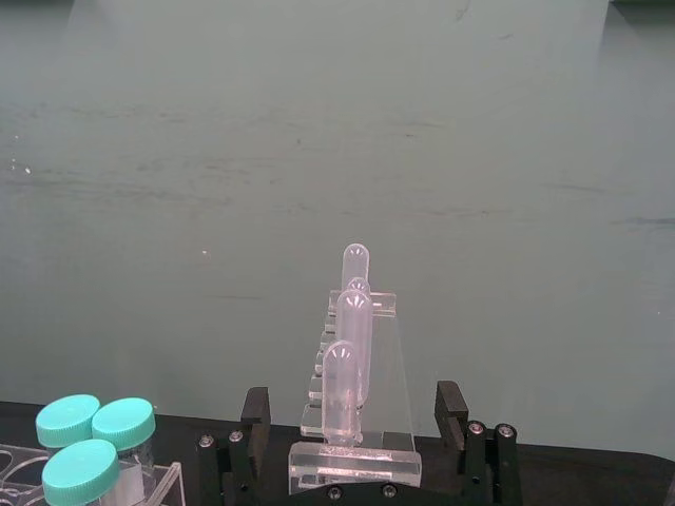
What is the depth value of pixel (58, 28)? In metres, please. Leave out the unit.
0.664

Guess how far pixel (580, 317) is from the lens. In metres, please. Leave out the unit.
0.741

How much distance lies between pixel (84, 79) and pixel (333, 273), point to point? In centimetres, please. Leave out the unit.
53.2

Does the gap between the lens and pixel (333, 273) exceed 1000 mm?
No

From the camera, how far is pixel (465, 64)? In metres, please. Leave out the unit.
0.627

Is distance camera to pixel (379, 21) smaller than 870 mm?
Yes

